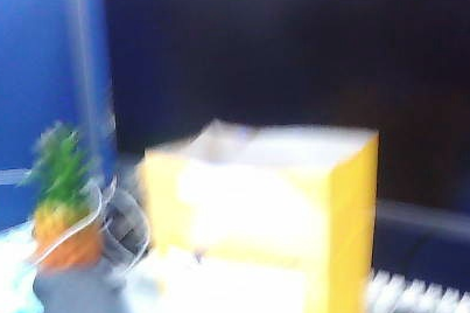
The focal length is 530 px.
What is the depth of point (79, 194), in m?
0.770
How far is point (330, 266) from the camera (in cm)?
36.3
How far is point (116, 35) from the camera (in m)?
0.697
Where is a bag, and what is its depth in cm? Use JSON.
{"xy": [273, 296], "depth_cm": 38.3}
